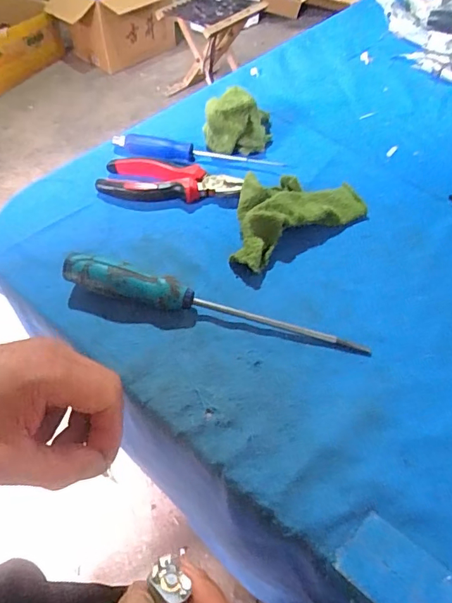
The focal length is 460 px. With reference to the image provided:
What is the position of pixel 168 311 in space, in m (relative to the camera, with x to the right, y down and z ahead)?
(-0.046, 0.008, 0.376)

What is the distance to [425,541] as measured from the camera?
0.909ft

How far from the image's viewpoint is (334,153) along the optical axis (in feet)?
1.711

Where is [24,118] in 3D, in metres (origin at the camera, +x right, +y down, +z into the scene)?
(-0.750, -0.679, 1.723)

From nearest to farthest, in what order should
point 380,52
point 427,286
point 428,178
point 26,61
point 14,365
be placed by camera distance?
point 14,365 → point 427,286 → point 428,178 → point 380,52 → point 26,61

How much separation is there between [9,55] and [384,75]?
1.661 metres

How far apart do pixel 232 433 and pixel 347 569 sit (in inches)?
4.13

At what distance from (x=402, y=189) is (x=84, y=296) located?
1.113 ft

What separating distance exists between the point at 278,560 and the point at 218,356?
146 millimetres

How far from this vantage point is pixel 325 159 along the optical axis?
0.514 meters

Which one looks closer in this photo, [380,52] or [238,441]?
[238,441]

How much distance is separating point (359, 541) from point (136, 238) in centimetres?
30.5

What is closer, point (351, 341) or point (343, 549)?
point (343, 549)

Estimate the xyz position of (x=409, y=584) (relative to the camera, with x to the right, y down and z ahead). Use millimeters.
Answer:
(104, 161, 264)

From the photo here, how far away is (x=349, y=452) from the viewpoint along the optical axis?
309mm

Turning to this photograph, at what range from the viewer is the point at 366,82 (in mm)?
629

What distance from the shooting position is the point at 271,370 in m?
0.351

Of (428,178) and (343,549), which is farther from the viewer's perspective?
(428,178)

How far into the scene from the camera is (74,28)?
1798 millimetres

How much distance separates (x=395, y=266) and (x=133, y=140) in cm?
31.0

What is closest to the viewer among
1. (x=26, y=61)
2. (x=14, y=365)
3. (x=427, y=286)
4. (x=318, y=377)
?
(x=14, y=365)

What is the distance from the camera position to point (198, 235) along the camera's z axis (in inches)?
17.38

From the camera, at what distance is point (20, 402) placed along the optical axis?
0.246 metres
